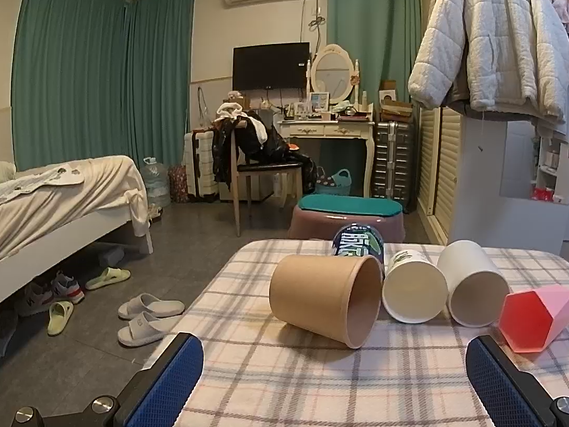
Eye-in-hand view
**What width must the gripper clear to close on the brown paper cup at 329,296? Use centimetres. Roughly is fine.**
About 7 cm.

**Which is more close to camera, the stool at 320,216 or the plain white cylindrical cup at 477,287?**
The plain white cylindrical cup.

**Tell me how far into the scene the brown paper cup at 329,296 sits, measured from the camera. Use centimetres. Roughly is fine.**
About 28 cm.

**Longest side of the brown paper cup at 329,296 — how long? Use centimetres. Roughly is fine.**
About 12 cm.

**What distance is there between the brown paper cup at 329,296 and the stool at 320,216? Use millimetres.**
About 618 mm.

